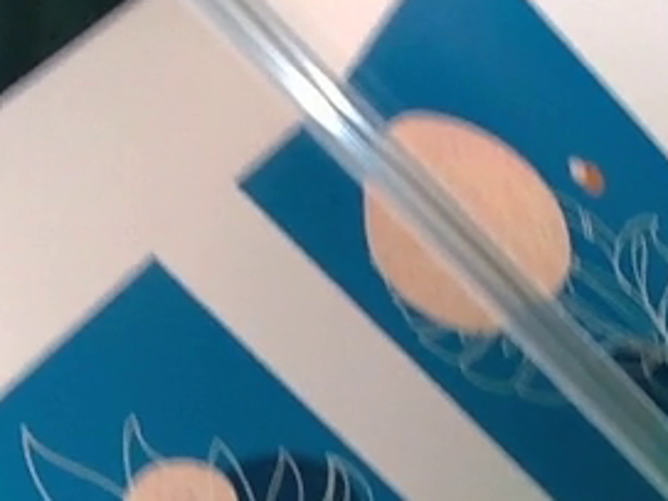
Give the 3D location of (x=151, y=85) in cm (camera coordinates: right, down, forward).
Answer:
(-16.8, -15.1, 94.8)

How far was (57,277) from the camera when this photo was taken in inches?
33.74

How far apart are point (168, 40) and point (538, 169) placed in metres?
0.373

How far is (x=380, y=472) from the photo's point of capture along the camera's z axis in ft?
2.922

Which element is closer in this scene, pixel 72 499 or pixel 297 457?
pixel 72 499

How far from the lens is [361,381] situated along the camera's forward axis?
917mm

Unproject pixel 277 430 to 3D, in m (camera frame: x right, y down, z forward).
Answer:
(-0.051, 0.163, 0.873)

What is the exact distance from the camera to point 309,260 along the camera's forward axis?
0.942m

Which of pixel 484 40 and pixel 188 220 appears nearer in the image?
pixel 484 40

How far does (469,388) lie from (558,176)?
0.233 metres

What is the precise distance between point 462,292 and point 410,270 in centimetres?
6.0

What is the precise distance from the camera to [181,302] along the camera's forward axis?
88.6cm

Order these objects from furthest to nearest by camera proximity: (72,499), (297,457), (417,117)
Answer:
(417,117) > (297,457) > (72,499)

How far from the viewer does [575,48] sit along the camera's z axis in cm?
75.0

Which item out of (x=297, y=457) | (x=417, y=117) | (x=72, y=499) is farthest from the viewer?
(x=417, y=117)

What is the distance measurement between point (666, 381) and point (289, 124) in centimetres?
45.0

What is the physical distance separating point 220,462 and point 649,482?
46.1 centimetres

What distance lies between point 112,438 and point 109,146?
26.6cm

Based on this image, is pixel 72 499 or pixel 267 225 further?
pixel 267 225

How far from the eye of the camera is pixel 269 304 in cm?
91.3

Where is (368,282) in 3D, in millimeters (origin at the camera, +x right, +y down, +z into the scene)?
(35, 33, 956)

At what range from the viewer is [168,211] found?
912 millimetres

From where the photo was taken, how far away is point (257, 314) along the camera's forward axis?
906 mm
